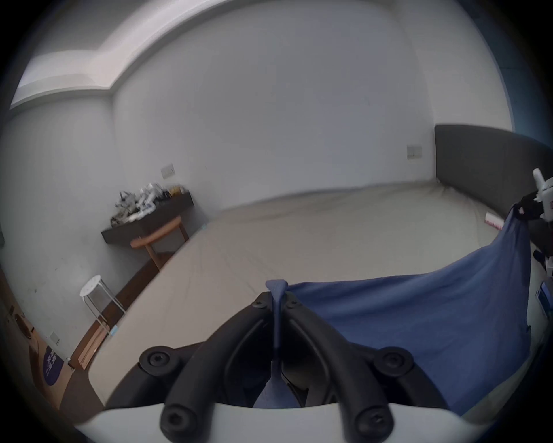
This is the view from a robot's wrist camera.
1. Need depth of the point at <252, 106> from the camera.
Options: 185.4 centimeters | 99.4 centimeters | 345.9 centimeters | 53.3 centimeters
99.4 centimeters
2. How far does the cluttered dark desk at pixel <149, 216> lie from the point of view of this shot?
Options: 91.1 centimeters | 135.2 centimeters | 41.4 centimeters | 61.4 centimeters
91.1 centimeters
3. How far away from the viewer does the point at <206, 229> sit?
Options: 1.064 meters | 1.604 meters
1.064 meters
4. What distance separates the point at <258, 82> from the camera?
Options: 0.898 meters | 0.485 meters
0.898 meters
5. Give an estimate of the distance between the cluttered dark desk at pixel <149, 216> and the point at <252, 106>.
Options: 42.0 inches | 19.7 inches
42.0 inches
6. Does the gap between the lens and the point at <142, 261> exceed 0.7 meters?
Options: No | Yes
Yes
